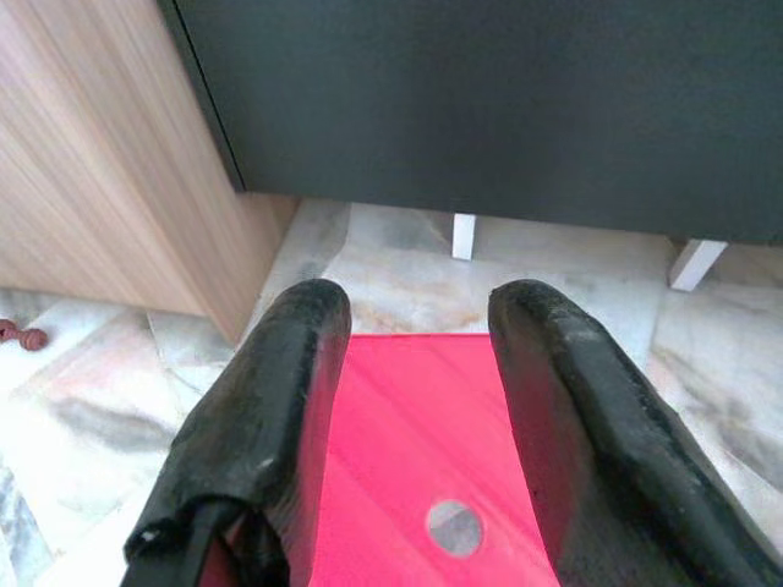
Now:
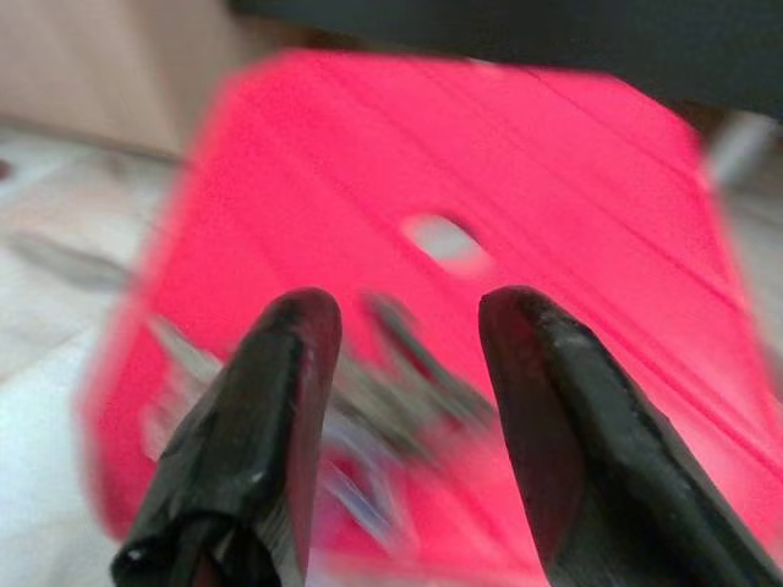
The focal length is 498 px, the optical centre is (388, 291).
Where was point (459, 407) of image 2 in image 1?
out of view
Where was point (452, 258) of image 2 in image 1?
[466, 551]
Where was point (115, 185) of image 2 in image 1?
[146, 341]
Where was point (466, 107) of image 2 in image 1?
[463, 386]
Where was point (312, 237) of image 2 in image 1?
[354, 541]
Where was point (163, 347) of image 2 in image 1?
out of view
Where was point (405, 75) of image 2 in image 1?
[410, 355]
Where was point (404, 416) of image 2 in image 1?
out of view
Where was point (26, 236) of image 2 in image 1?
[70, 402]
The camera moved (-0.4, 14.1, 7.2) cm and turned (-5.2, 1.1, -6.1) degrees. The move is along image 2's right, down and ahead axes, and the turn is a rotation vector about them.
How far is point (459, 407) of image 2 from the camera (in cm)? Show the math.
In image 1: out of view, so can't triangulate
Estimated depth ≈ 18.3 cm
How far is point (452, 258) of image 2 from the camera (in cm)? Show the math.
In image 1: (466, 551)
Lens distortion: small
Without the rotation = (466, 551) rotated by (5.2, -1.1, 6.1) degrees = (429, 501)
Disparity in y = 501 − 258 = 243 px
Pixels from centre = 501 − 291 = 210 px
Depth = (focal length × move down − pixels from centre × move ahead) ÷ disparity = (498 × 14.1 − 210 × 7.2) ÷ 243 = (7021.8 − 1512) ÷ 243 = 5509.8 ÷ 243 = 22.7 cm
